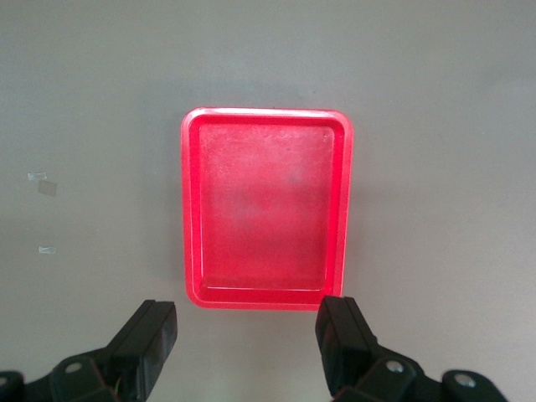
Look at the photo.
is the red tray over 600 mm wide no
